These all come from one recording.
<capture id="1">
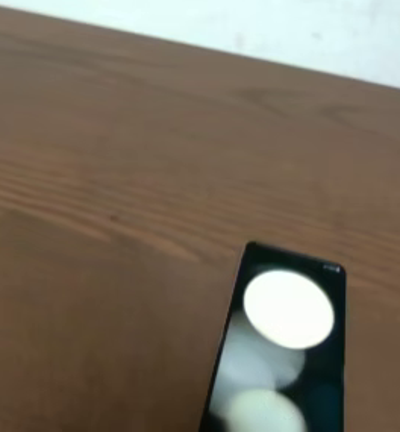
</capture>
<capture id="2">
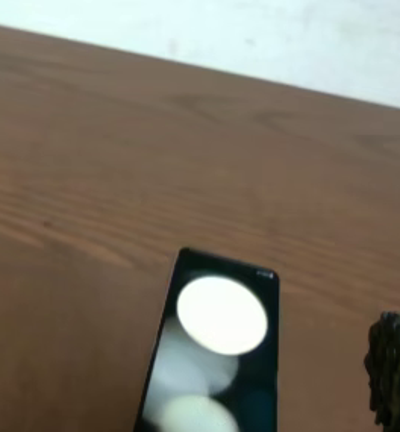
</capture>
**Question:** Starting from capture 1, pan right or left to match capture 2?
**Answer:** right

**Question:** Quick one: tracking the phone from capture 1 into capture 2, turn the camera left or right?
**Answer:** left

